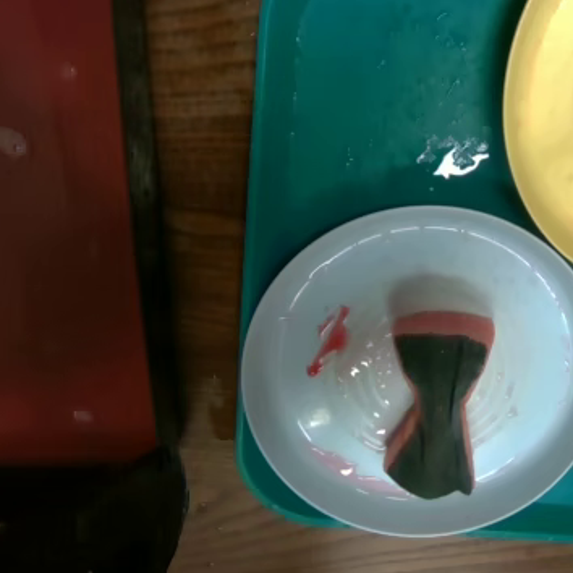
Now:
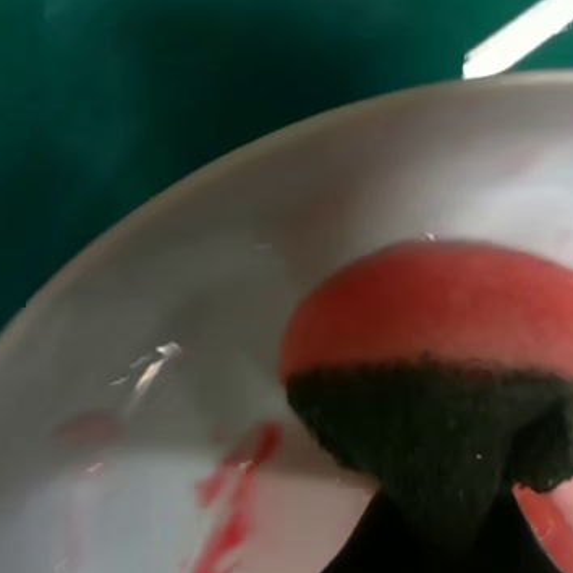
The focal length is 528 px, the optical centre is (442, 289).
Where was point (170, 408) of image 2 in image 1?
[300, 310]
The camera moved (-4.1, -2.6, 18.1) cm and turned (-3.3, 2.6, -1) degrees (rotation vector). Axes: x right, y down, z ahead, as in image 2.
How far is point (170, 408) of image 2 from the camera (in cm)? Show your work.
Match in image 1: (300, 310)
Lens distortion: small
With the camera's turn undone = (300, 310) rotated by (3.3, -2.6, 1) degrees = (274, 277)
Parallax in y = 277 - 408 = -131 px
Pixels from centre = 277 - 289 = -12 px
Depth = (focal length × move down - pixels from centre × move ahead) / parallax = (528 × (-2.6) - (-12) × 18.1) / (-131) = (-1372.8 - (-217.2)) / (-131) = -1155.6 / (-131) = 8.8 cm
